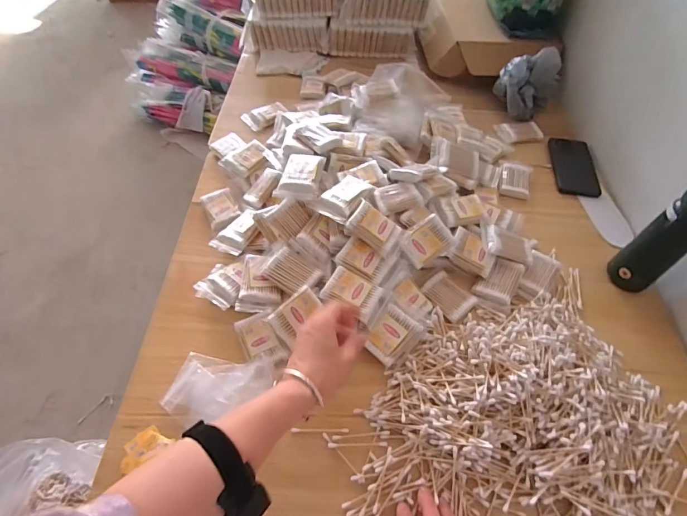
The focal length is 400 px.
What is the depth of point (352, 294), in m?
0.521
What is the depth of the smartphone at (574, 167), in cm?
75.2
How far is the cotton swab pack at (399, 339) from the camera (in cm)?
52.9
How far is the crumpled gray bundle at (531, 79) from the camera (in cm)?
79.0
